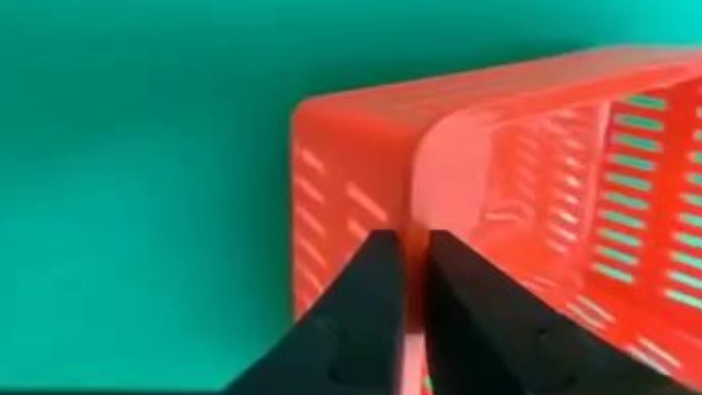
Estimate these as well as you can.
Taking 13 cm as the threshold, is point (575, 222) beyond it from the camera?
yes
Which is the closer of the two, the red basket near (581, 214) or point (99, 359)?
point (99, 359)
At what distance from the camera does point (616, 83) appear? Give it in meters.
0.132
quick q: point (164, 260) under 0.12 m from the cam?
no
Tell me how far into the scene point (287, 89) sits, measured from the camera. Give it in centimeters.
15.4
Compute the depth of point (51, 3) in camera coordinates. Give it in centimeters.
12.2
